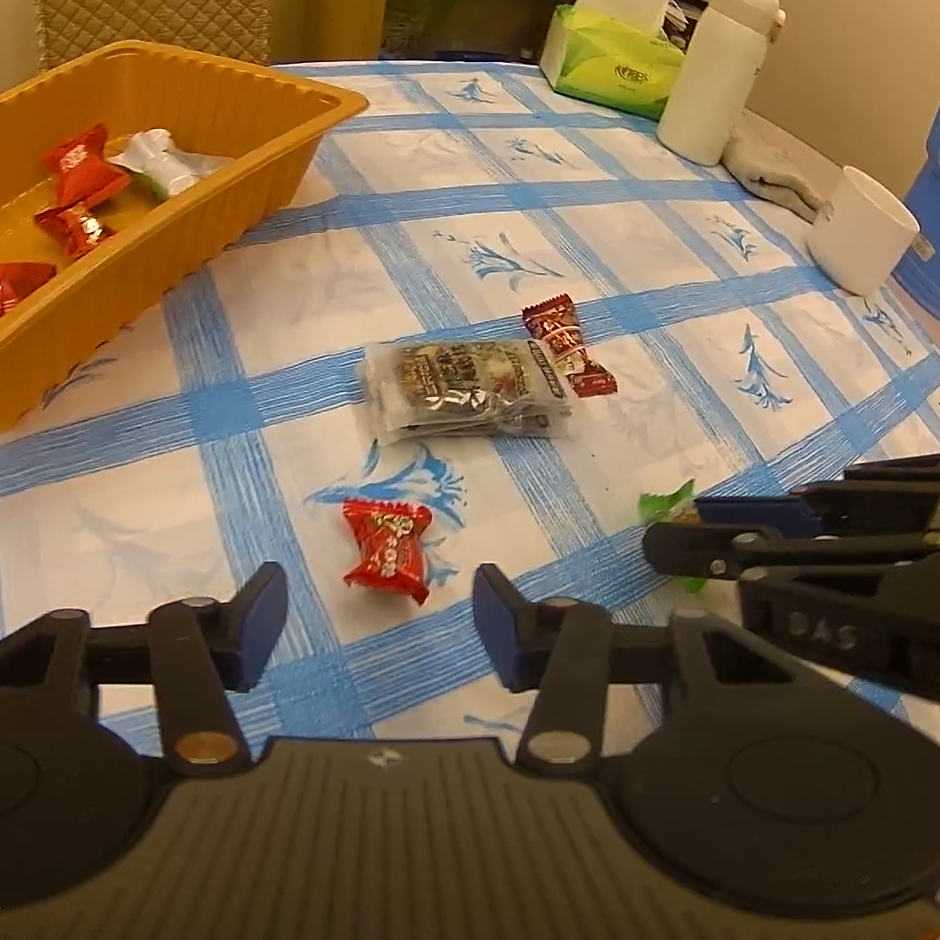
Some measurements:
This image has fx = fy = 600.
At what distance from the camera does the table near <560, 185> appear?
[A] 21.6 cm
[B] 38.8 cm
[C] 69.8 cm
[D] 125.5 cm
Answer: [B] 38.8 cm
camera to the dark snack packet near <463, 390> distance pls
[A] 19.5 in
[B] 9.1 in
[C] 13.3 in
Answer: [B] 9.1 in
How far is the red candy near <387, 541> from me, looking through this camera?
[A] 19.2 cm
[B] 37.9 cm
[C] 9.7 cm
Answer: [A] 19.2 cm
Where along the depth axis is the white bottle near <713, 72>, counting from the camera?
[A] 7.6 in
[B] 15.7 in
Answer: [B] 15.7 in
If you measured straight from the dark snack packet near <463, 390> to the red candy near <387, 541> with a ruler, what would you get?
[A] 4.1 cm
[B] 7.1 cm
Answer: [B] 7.1 cm
